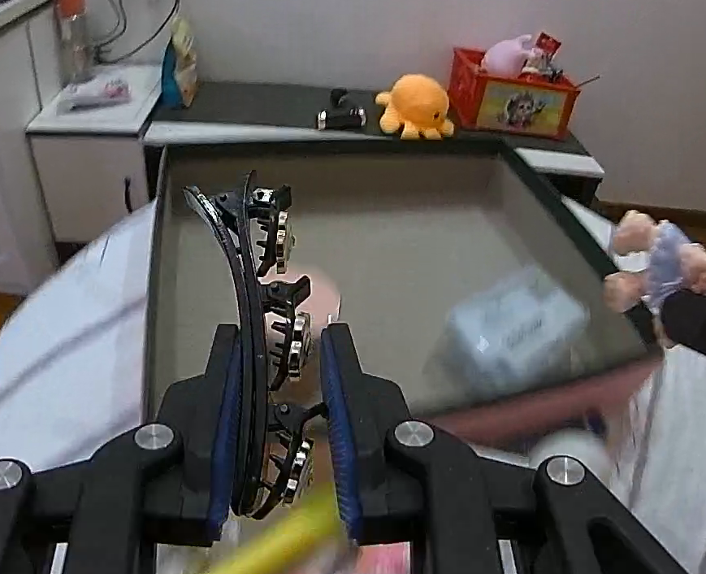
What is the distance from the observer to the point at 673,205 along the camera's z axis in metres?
1.822

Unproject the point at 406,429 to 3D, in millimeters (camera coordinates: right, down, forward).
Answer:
(10, 25, 83)

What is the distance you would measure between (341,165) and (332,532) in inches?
10.56

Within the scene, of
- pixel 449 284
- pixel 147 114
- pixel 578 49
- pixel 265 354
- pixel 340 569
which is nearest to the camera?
pixel 265 354

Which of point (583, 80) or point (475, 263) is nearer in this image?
point (475, 263)

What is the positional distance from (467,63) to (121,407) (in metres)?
1.266

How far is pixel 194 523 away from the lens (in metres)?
0.065

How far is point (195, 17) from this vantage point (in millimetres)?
1173

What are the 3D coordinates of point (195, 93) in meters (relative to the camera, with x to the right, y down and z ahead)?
(-0.417, -0.513, 1.219)

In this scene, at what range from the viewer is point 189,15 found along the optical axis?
1167 mm

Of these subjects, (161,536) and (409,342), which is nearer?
(161,536)

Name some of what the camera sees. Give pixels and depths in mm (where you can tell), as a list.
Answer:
- hair clip (261, 327): 113 mm
- box (573, 213)

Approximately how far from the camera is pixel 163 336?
0.824ft

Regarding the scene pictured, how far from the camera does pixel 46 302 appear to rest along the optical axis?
28.1 centimetres

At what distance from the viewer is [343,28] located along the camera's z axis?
4.101 feet

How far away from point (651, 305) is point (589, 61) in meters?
1.555

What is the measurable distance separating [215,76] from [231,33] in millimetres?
139

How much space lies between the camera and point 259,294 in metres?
0.122
